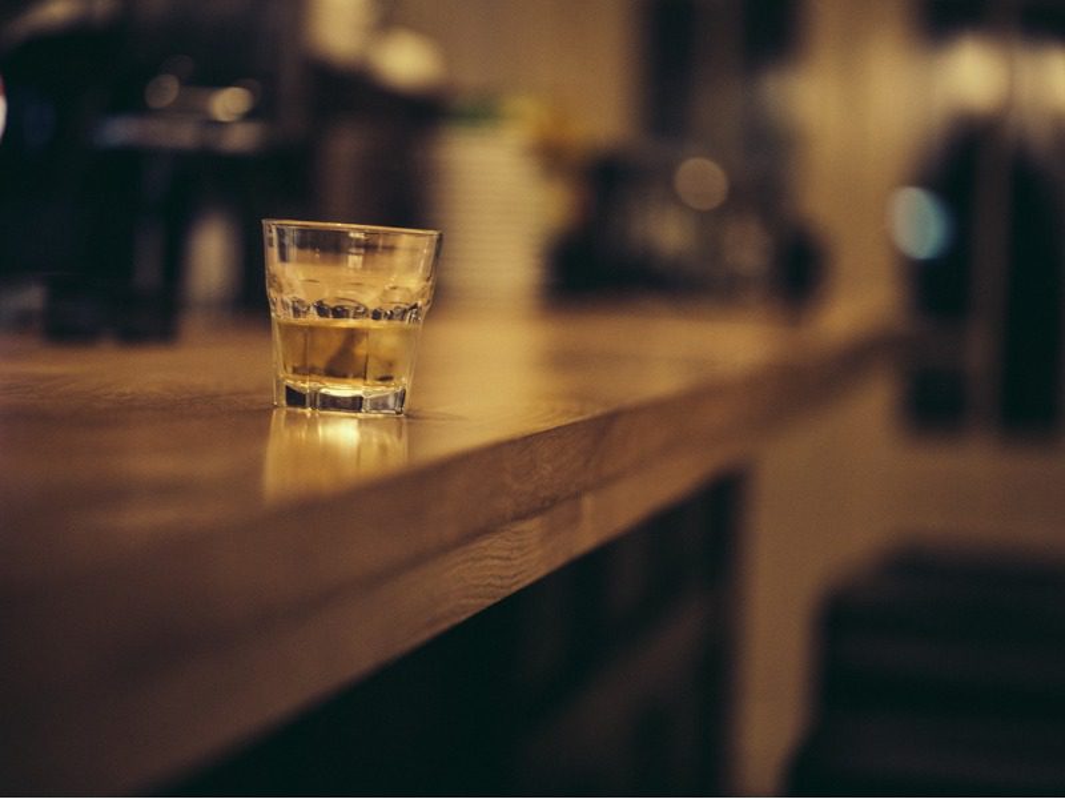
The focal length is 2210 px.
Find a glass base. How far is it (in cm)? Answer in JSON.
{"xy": [340, 398], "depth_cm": 103.3}
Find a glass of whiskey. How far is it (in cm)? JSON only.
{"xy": [346, 312], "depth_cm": 103.8}
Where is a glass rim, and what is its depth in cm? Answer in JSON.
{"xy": [352, 227], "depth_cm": 103.1}
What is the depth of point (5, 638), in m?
0.63
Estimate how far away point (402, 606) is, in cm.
80.8
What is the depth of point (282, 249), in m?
1.05
